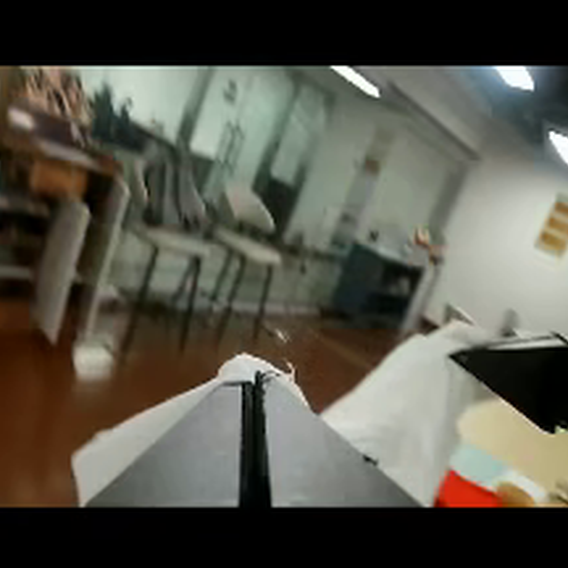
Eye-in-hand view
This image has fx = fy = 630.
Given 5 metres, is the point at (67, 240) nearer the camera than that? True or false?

True

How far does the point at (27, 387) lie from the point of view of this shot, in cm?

187.0 centimetres

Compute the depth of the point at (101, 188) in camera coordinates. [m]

2.353 metres

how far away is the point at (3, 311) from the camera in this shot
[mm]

2175 millimetres

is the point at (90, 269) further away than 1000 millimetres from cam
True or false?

True

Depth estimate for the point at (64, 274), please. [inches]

85.5 inches

